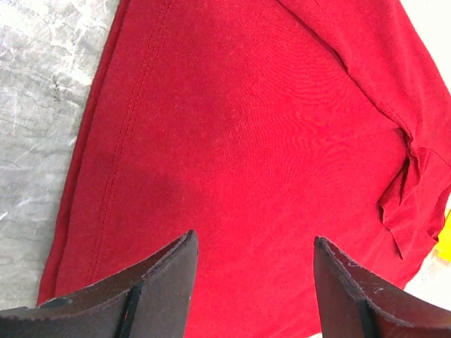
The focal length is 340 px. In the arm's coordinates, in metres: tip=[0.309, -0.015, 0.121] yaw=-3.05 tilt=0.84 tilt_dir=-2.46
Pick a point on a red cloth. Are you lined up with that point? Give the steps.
Red cloth: at (264, 121)
Going straight down, the gripper lands at: (146, 172)
Error right in the image ≈ 0.099 m
Error up in the image ≈ 0.019 m
Image right, in the arm's axes = (cos(yaw), sin(yaw)) = (cos(-3.05), sin(-3.05)) = (-0.996, -0.091)
Image up, in the arm's axes = (-sin(yaw), cos(yaw)) = (0.091, -0.996)
Move = error right × image right + error up × image up = 0.099 × (-0.996, -0.091) + 0.019 × (0.091, -0.996) = (-0.097, -0.028) m
Goal = tip + move = (0.309, -0.015) + (-0.097, -0.028) = (0.212, -0.043) m
Distance to move = √((-0.097)² + (-0.028)²) = 0.101 m
Lined up (within 0.02 m)? 0.101 ≥ 0.02, so no
